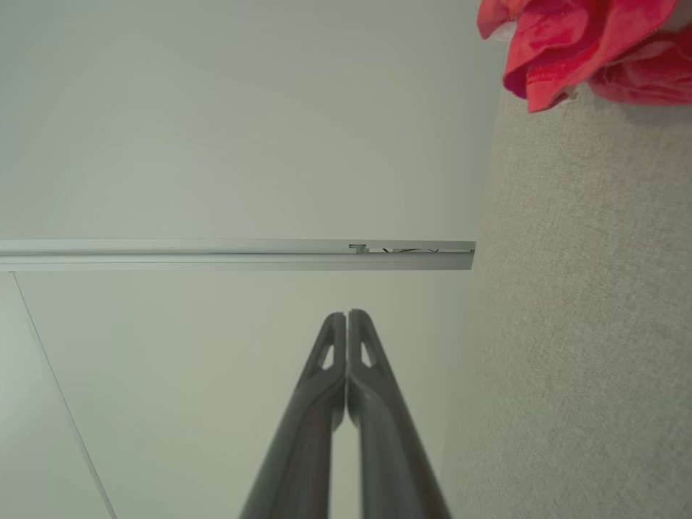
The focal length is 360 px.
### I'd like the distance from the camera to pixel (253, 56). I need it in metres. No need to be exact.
0.64

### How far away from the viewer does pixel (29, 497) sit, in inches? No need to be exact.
40

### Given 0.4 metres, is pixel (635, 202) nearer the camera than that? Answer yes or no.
yes

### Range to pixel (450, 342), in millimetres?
830

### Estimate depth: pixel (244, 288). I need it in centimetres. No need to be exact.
79

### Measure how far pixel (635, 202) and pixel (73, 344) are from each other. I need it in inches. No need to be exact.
42

